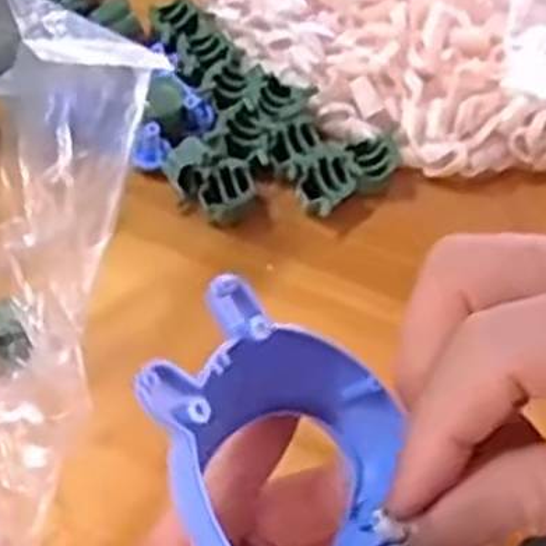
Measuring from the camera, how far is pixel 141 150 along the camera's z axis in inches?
13.46

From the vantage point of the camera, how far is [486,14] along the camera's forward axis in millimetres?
357

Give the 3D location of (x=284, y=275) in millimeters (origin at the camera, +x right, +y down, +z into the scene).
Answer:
(3, 1, 332)

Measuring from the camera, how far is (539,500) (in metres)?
0.211

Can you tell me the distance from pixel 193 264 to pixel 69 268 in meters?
0.062

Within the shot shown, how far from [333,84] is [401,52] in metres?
0.024

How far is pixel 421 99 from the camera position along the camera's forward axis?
34.8 centimetres

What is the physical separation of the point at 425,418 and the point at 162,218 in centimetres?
15.0

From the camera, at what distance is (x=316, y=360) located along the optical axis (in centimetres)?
22.8

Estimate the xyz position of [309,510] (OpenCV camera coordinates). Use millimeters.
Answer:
(9, 57, 246)

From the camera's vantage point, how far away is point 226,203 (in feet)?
1.076

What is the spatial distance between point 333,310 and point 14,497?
0.114m

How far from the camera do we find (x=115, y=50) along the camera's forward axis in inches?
10.63

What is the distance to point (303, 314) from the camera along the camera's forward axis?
32.6 centimetres

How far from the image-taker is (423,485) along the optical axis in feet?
0.699

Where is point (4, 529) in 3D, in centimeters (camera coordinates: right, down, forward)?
(-7.4, 7.1, 27.6)

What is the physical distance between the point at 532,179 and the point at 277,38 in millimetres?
97
